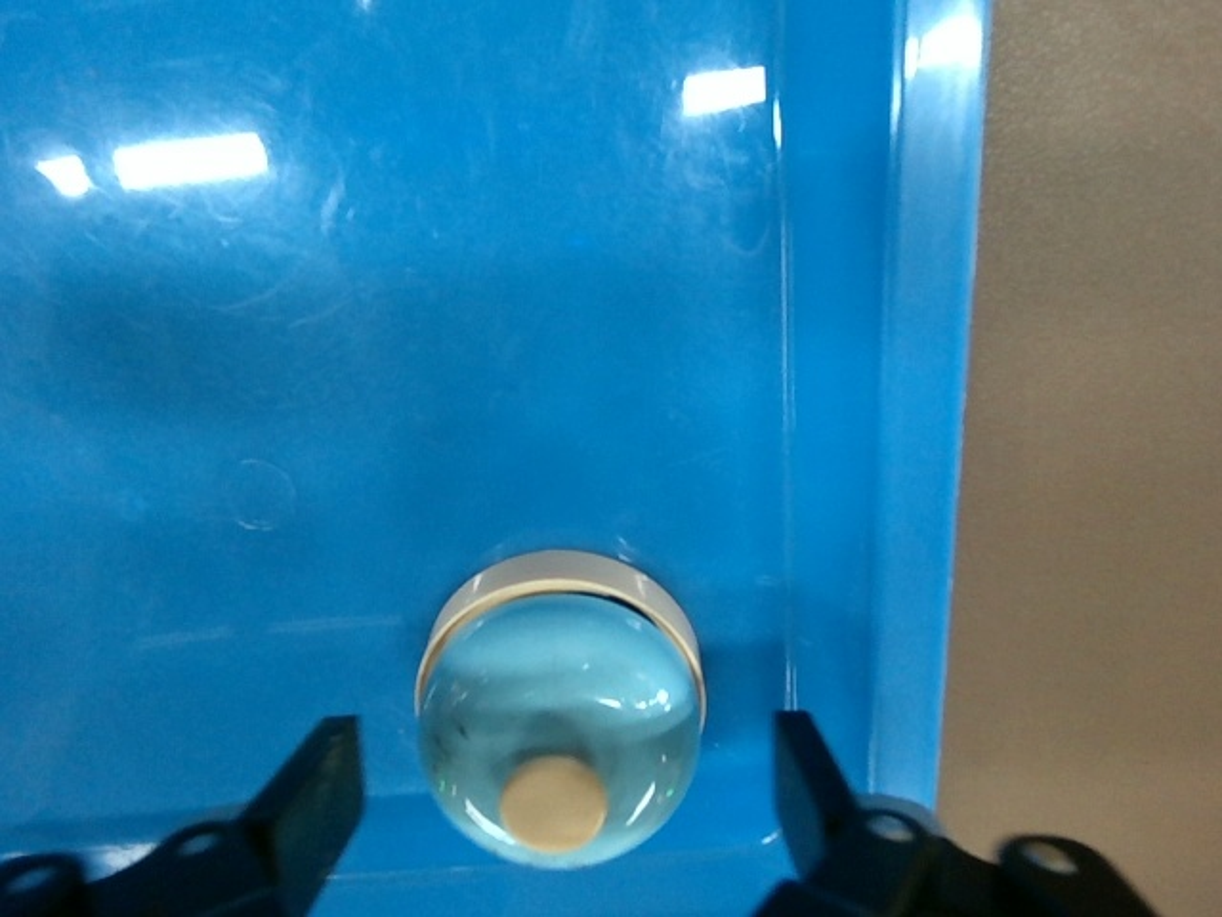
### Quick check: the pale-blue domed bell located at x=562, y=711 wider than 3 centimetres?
Yep.

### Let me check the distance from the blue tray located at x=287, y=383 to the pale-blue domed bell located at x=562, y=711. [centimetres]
They're about 8.6 centimetres apart.

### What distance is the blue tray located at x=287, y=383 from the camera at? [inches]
Approximately 5.9 inches.

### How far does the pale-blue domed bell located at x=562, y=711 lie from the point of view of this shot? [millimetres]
137 millimetres, roughly.

